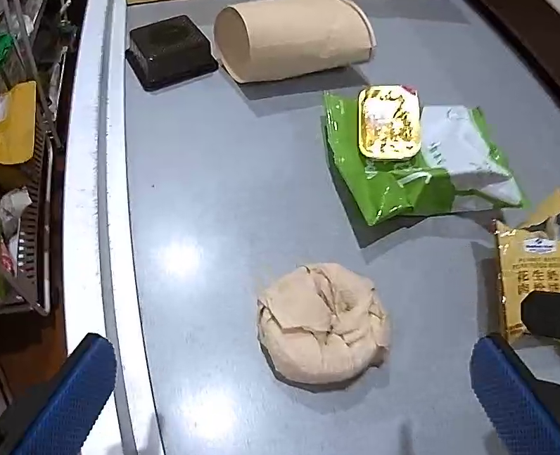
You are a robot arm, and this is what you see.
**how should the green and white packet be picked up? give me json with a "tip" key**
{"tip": "pinch it gently by a loose edge, and watch for the small gold thing resting on top so it doesn't fall"}

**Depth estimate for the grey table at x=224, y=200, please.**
224 mm

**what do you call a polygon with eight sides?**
an octagon

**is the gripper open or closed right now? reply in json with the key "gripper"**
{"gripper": "open"}

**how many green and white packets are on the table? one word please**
one

